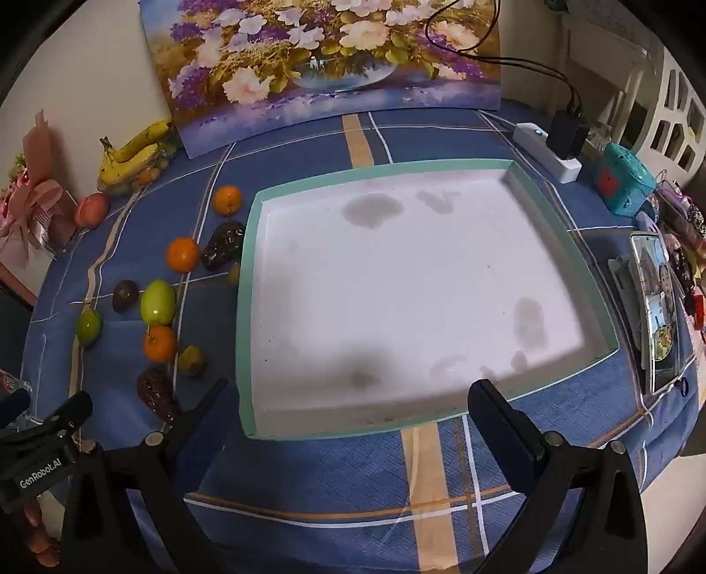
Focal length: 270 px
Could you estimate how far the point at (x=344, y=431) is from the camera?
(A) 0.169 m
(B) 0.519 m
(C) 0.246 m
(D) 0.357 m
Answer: (A) 0.169 m
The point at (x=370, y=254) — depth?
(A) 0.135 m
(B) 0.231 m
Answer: (B) 0.231 m
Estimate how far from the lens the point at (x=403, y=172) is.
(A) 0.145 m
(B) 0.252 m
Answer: (B) 0.252 m
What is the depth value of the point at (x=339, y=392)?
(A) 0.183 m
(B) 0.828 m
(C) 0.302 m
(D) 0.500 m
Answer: (A) 0.183 m
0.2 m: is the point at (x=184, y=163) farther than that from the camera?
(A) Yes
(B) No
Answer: (A) Yes
